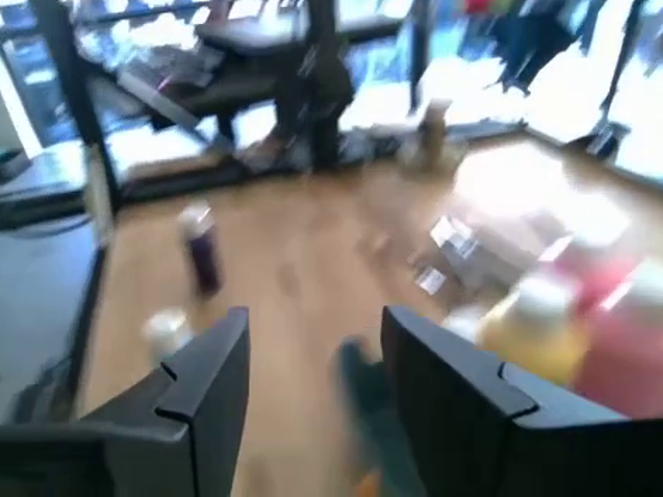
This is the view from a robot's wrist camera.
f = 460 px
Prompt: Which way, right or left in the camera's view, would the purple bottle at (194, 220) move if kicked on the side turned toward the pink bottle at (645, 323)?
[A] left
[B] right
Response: A

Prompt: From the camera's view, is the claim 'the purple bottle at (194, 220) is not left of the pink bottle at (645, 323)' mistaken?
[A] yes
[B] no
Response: A

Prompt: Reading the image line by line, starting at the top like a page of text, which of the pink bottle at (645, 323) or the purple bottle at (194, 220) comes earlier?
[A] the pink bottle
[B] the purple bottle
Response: B

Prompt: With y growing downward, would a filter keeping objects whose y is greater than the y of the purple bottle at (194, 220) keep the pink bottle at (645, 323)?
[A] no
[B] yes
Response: B

